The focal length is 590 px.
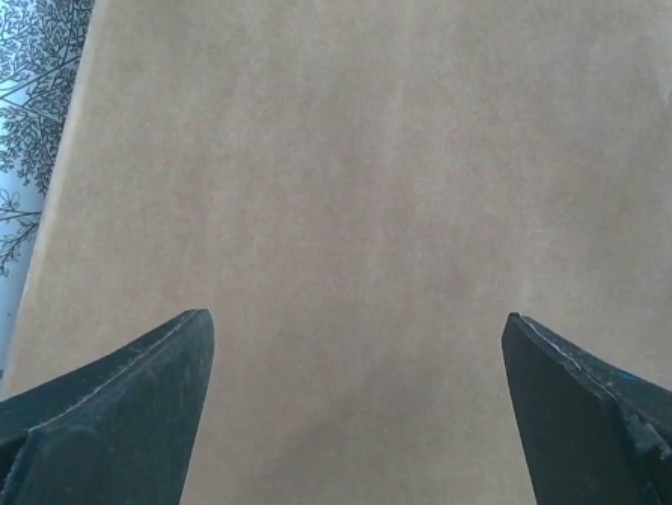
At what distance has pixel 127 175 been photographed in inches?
8.54

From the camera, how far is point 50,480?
0.248 ft

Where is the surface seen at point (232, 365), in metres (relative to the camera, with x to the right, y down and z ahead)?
(-0.037, 0.040, 0.212)

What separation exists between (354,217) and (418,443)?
84 millimetres

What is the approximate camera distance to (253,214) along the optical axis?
0.706 feet

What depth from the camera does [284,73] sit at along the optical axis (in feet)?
0.715

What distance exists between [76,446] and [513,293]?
16.4 cm

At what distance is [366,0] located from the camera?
0.220 m

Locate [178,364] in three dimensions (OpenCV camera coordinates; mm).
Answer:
(-33, 24, 126)

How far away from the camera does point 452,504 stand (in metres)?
0.208

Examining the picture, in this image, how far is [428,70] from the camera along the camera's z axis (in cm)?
21.8

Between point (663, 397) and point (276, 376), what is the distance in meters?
0.144

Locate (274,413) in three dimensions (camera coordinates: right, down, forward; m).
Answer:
(-0.022, 0.057, 0.211)

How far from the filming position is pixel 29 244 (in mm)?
248

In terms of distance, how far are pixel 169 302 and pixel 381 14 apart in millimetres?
131

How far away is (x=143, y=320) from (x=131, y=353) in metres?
0.103

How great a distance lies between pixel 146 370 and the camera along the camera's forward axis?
0.355 ft

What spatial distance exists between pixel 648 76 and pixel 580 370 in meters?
0.160
